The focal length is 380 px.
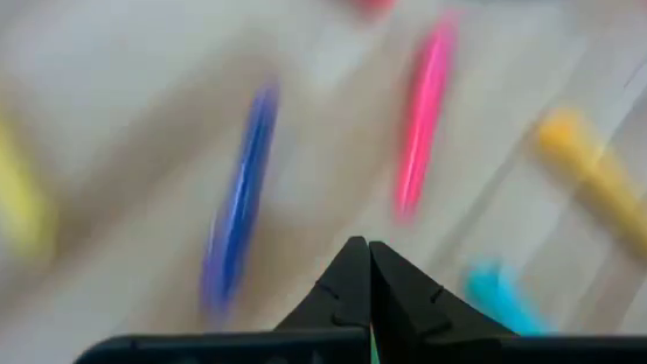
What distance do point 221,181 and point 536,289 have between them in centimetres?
16.4

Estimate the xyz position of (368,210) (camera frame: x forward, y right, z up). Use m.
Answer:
(0.162, 0.019, -0.012)

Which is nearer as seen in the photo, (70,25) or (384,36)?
(70,25)

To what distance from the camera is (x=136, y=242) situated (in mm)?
136

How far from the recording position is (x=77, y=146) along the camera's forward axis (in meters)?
0.13

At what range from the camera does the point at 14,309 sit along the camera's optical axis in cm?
12.5

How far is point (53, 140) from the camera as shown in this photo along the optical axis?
0.424 ft

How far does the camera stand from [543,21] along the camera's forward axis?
0.19 metres

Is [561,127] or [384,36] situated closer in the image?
[384,36]

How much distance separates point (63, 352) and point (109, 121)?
8.0cm

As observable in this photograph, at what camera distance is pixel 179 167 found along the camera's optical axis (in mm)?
141

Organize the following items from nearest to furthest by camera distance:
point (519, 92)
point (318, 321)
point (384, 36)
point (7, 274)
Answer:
1. point (318, 321)
2. point (7, 274)
3. point (384, 36)
4. point (519, 92)

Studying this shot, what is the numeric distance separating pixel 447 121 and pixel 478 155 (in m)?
0.02

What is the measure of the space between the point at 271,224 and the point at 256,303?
3.1 centimetres

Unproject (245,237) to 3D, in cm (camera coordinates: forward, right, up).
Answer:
(14.6, -3.0, -2.1)

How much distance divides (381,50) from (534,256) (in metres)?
0.13

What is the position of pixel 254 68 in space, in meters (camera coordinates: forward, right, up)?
(0.150, -0.027, 0.044)

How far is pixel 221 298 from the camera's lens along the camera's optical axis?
0.14 metres

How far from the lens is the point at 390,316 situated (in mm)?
76

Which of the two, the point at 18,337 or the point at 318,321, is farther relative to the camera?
the point at 18,337

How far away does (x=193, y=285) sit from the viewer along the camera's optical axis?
14.0 centimetres

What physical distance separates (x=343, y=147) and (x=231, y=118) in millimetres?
47

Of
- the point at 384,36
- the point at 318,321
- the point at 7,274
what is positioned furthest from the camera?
the point at 384,36
